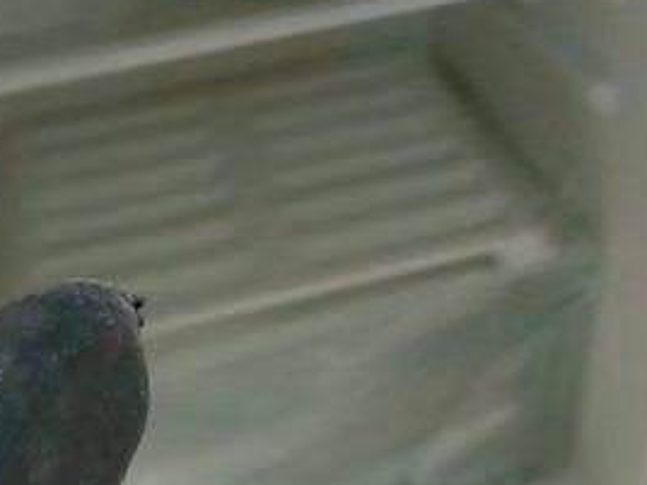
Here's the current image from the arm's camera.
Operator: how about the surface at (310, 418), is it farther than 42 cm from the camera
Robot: yep
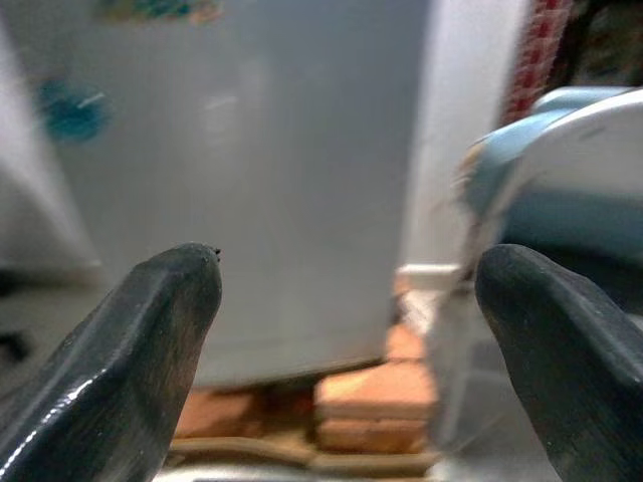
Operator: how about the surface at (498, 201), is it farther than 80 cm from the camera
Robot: nope
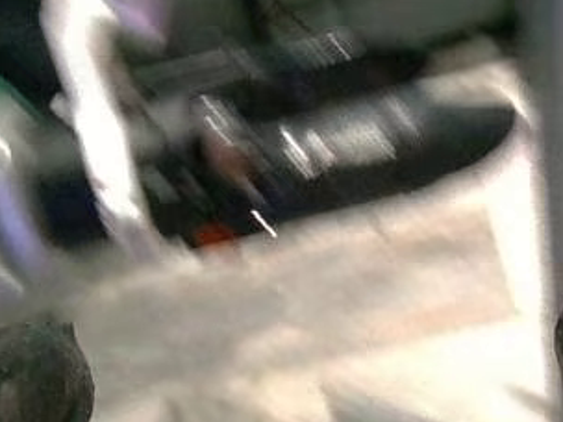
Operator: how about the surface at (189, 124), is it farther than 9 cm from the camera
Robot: yep
